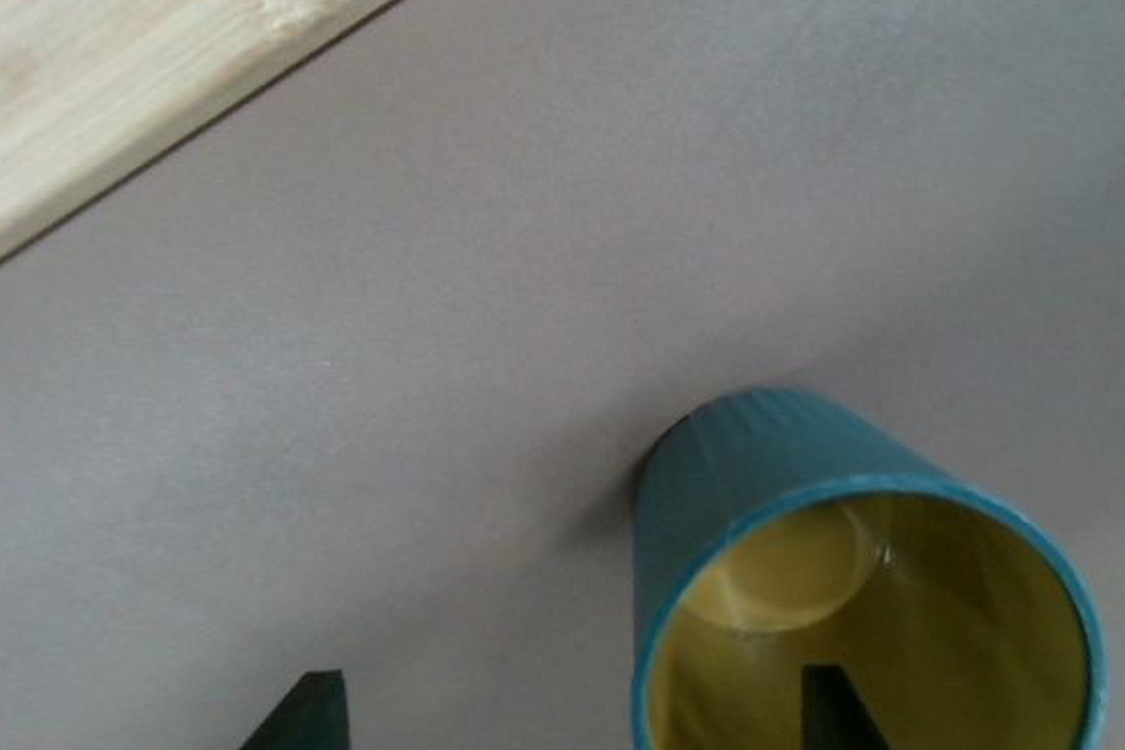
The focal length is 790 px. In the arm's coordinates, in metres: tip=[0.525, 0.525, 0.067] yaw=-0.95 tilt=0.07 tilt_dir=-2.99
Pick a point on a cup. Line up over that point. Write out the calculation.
Cup: at (785, 477)
Where the gripper would land: (594, 563)
Offset right in the image ≈ 0.039 m
Offset up in the image ≈ 0.050 m
Image right, in the arm's axes = (cos(yaw), sin(yaw)) = (cos(-0.95), sin(-0.95)) = (0.582, -0.813)
Image up, in the arm's axes = (-sin(yaw), cos(yaw)) = (0.813, 0.582)
Move = offset right · image right + offset up · image up = 0.039 · (0.582, -0.813) + 0.050 · (0.813, 0.582) = (0.063, -0.003) m
Target = tip + move = (0.525, 0.525) + (0.063, -0.003) = (0.588, 0.522) m
Distance to move = √(0.063² + (-0.003)²) = 0.063 m
Already lined up (within 0.02 m)? 0.063 ≥ 0.02, so no
